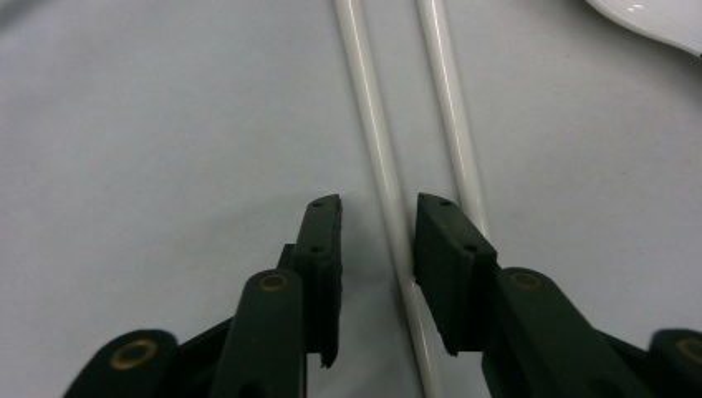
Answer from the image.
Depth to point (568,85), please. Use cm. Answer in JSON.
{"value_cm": 11.2}
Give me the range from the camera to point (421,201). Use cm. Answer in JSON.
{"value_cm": 9.6}
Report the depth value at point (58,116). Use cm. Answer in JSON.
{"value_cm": 10.9}
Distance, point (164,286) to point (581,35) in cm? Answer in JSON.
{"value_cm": 15.1}
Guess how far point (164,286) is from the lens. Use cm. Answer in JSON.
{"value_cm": 10.9}
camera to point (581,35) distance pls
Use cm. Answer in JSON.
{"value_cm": 11.2}
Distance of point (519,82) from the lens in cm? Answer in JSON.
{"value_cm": 11.2}
